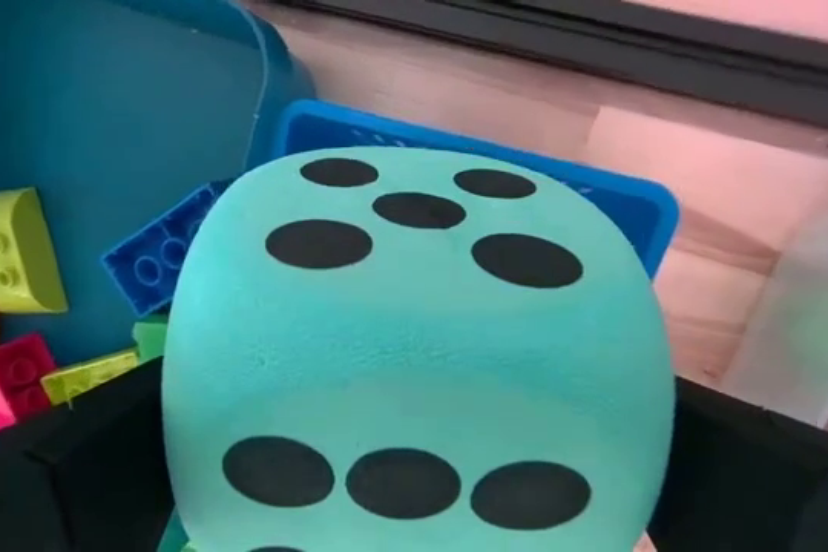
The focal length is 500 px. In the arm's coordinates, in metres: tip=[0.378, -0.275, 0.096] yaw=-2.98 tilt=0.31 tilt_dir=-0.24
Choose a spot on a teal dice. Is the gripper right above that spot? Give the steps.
Teal dice: pixel (420, 381)
Going straight down, the gripper lands at: (399, 362)
Offset right in the picture ≈ 0.010 m
Offset up in the picture ≈ 0.015 m, ignoring height (the point only appears below the landing spot because of the viewpoint)
Picture right, in the arm's axes = (cos(yaw), sin(yaw)) = (cos(-2.98), sin(-2.98)) = (-0.987, -0.161)
Picture up, in the arm's axes = (-sin(yaw), cos(yaw)) = (0.161, -0.987)
Move = offset right × picture right + offset up × picture up = 0.010 × (-0.987, -0.161) + 0.015 × (0.161, -0.987) = (-0.007, -0.016) m
New position = tip + move = (0.378, -0.275) + (-0.007, -0.016) = (0.371, -0.291) m
Distance to move = √((-0.007)² + (-0.016)²) = 0.017 m
Lined up (within 0.02 m)? 0.017 < 0.02, so yes
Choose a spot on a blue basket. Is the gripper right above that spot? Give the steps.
Blue basket: pixel (322, 124)
Going straight down, the gripper lands at: (399, 362)
Offset right in the picture ≈ -0.033 m
Offset up in the picture ≈ 0.053 m
Picture right, in the arm's axes = (cos(yaw), sin(yaw)) = (cos(-2.98), sin(-2.98)) = (-0.987, -0.161)
Picture up, in the arm's axes = (-sin(yaw), cos(yaw)) = (0.161, -0.987)
Move = offset right × picture right + offset up × picture up = -0.033 × (-0.987, -0.161) + 0.053 × (0.161, -0.987) = (0.041, -0.047) m
New position = tip + move = (0.378, -0.275) + (0.041, -0.047) = (0.419, -0.322) m
Distance to move = √(0.041² + (-0.047)²) = 0.062 m
Lined up (within 0.02 m)? 0.062 ≥ 0.02, so no
